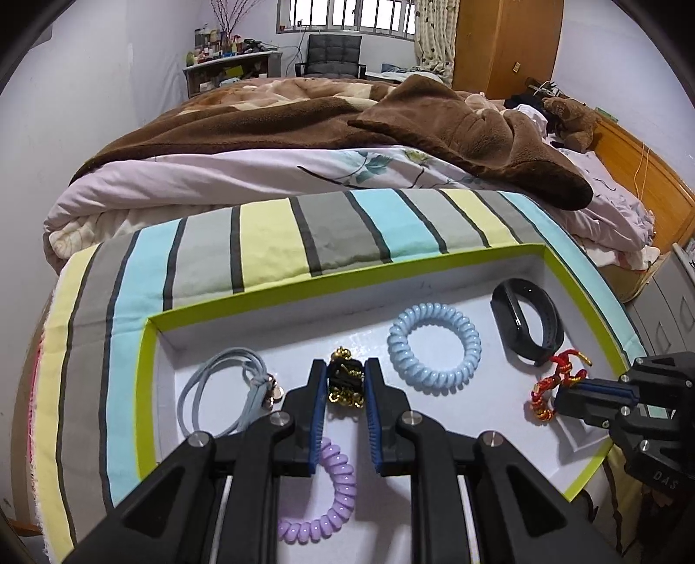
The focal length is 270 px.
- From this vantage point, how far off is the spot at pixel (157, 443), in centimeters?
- Somewhere near 8.5 centimeters.
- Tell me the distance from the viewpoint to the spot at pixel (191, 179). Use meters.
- About 0.331 meters from the camera.
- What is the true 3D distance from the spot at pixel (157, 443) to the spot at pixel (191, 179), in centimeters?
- Estimated: 37.9 centimeters.
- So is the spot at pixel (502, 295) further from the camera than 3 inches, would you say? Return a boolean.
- true
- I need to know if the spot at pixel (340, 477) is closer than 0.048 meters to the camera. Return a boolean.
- false
